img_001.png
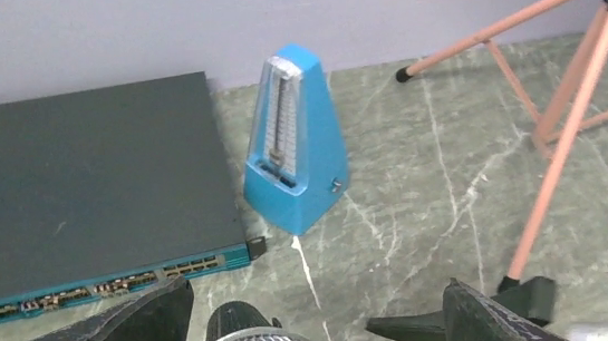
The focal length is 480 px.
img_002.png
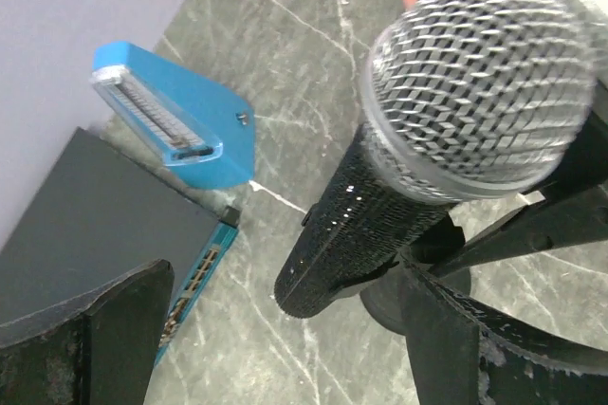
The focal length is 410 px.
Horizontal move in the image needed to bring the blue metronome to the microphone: right.
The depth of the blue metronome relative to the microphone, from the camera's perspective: farther.
